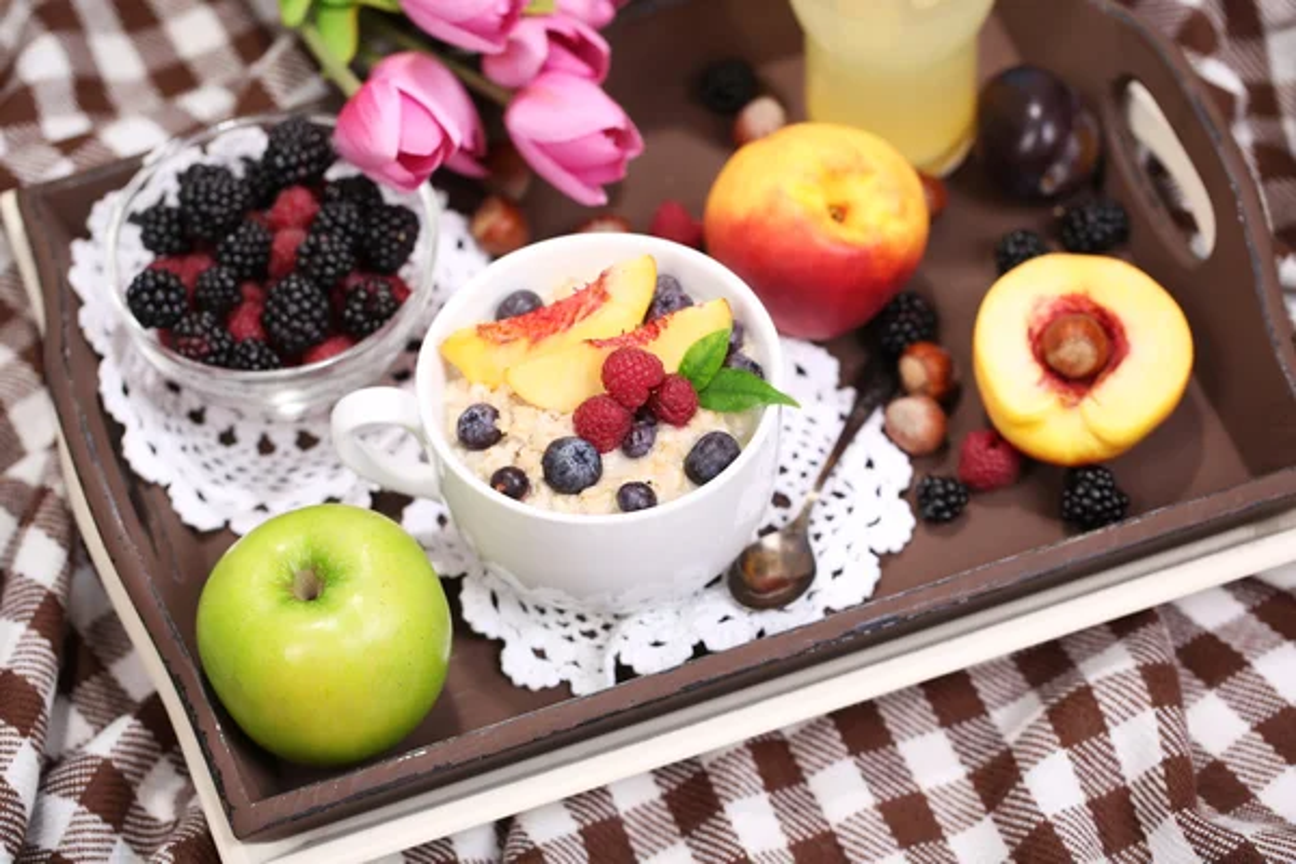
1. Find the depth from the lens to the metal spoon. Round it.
28 inches.
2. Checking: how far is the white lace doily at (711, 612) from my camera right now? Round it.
28 inches.
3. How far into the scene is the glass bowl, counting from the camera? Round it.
29 inches.
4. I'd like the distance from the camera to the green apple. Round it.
26 inches.
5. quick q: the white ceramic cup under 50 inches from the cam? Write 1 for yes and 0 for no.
1
